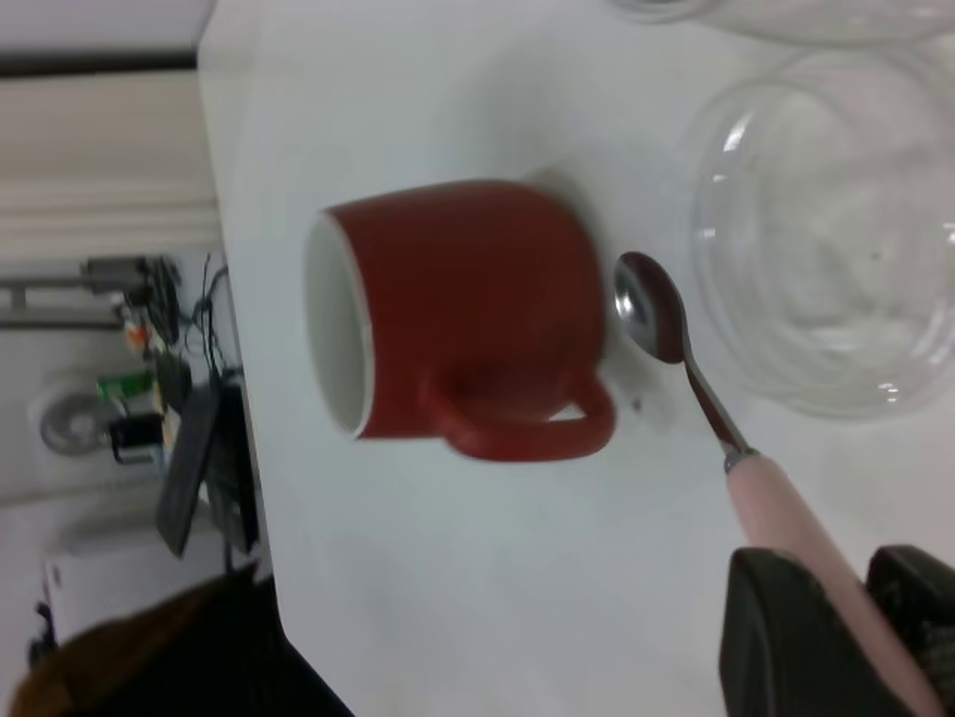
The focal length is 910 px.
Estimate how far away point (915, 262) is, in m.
0.20
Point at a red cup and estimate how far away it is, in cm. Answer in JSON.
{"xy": [455, 306], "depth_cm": 28.1}
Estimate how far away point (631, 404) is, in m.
0.31
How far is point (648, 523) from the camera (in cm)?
31.4
